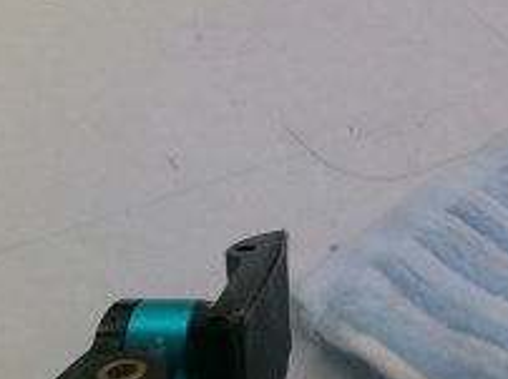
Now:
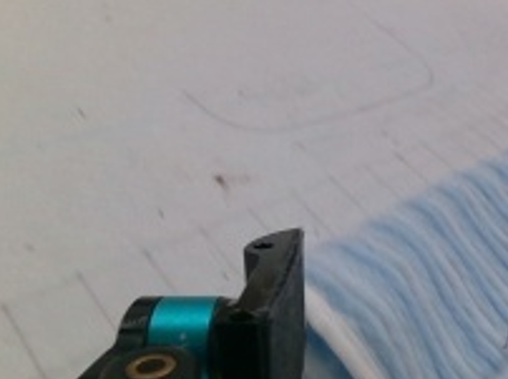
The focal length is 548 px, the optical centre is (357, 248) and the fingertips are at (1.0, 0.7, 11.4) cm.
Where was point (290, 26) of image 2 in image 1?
[400, 39]
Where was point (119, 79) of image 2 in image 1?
[214, 115]
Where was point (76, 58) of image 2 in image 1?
[166, 90]
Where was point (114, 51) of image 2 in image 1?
[207, 79]
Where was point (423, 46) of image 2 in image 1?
out of view
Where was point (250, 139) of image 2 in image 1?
[366, 191]
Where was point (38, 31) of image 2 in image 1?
[124, 56]
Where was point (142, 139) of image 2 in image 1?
[243, 196]
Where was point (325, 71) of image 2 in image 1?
[444, 96]
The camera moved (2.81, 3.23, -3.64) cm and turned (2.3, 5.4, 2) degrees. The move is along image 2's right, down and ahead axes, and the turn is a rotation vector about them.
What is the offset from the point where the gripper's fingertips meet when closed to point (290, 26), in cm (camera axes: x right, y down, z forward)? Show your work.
Same point in image 1: (400, 39)
Lens distortion: small
Corrected for the turn = (400, 39) rotated by (-2.3, -5.4, -2) degrees = (341, 64)
Disparity in x = 341 - 290 = 51 px
Pixels from centre = 341 - 357 = -16 px
Depth = (focal length · move right - pixels from centre · move ahead) / disparity = (548 · 2.81 - (-16) · (-3.64)) / 51 = (1539.88 - 58.24) / 51 = 1481.64 / 51 = 29.1 cm
Right of the camera ≈ -3.6 cm
Down from the camera ≈ -11.9 cm
From the fingertips = (right, down, depth) - fingertips = (-3.6, -11.9, 29.1) - (1.0, 0.7, 11.4) = (-4.6, -12.6, 17.7) cm
Is that point where the fingertips would close? no
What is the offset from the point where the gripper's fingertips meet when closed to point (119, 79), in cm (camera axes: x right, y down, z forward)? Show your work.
Same point in image 1: (214, 115)
Lens distortion: small
Corrected for the turn = (214, 115) rotated by (-2.3, -5.4, -2) degrees = (154, 141)
Disparity in y = 141 - 79 = 62 px
Pixels from centre = 141 - 248 = -107 px
Depth = (focal length · move down - pixels from centre · move ahead) / disparity = (548 · 3.23 - (-107) · (-3.64)) / 62 = (1770.04 - 389.48) / 62 = 1380.56 / 62 = 22.3 cm
Right of the camera ≈ -9.8 cm
Down from the camera ≈ -7.0 cm
From the fingertips = (right, down, depth) - fingertips = (-9.8, -7.0, 22.3) - (1.0, 0.7, 11.4) = (-10.8, -7.7, 10.9) cm
Is that point where the fingertips would close? no
